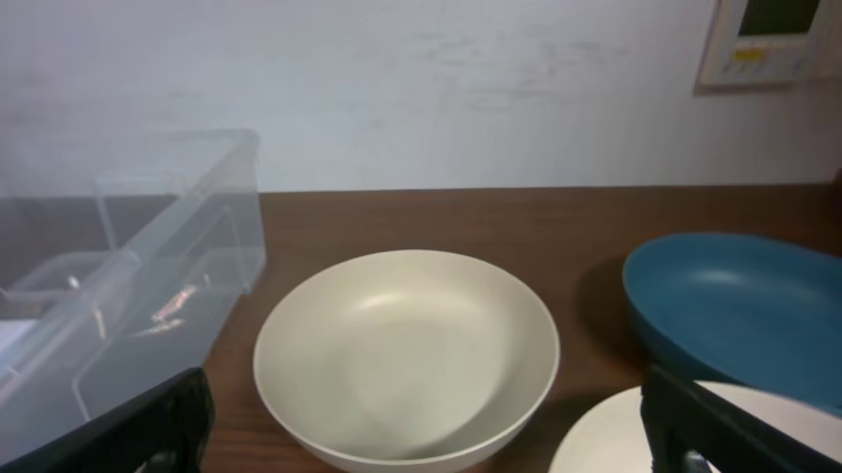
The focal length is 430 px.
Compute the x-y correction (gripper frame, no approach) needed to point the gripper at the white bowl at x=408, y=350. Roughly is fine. 8 mm to the left and 155 mm down.
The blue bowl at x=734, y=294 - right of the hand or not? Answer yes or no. Yes.
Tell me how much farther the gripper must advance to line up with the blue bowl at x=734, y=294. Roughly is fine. 257 mm.
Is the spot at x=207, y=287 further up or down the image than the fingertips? Up.
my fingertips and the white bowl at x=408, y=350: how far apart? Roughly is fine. 255 mm.
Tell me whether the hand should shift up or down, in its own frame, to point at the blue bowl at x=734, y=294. Down.
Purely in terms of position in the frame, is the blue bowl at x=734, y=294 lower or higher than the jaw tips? Higher.
